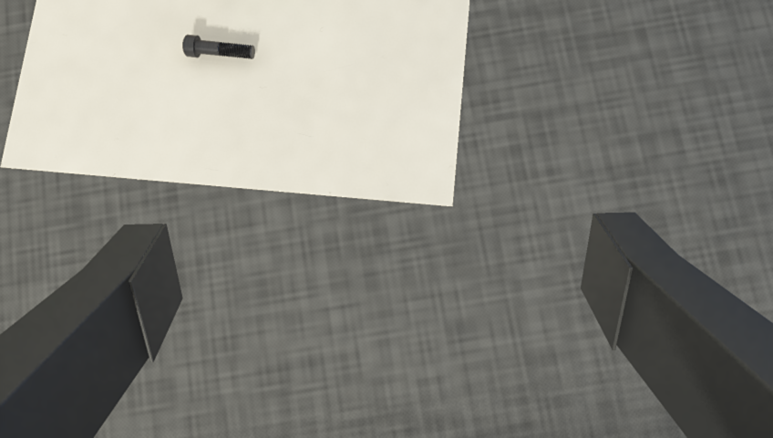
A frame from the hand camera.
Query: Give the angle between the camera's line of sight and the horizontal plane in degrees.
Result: 79 degrees
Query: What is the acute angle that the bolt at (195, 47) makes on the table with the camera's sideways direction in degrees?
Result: 8 degrees
